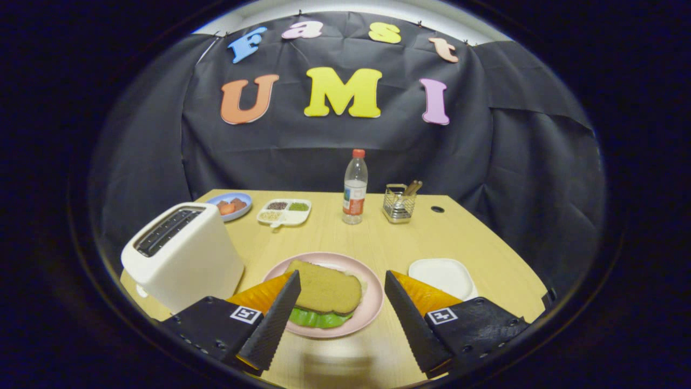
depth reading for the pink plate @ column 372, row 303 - 24.2 cm
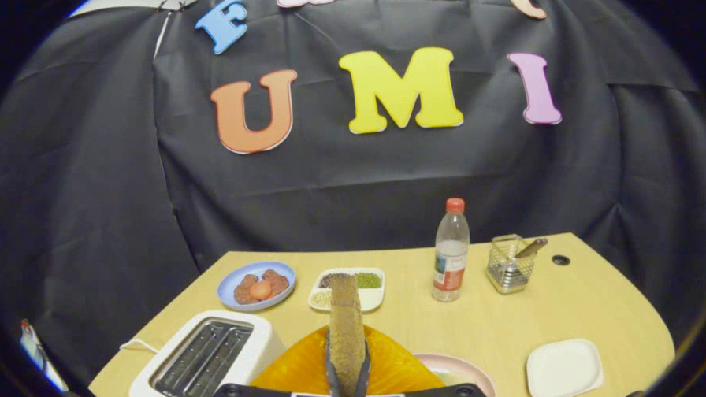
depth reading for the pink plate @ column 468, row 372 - 24.3 cm
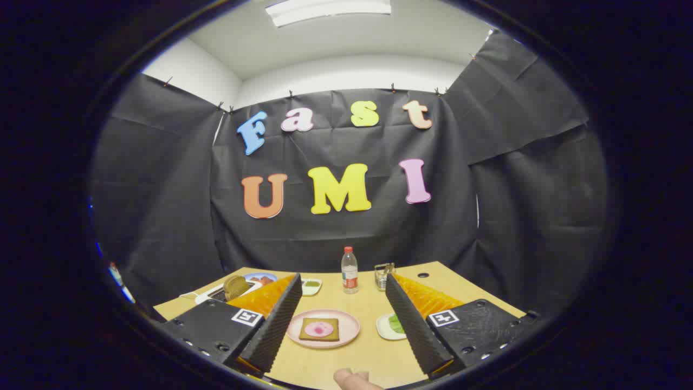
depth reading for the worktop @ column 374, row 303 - 51.2 cm
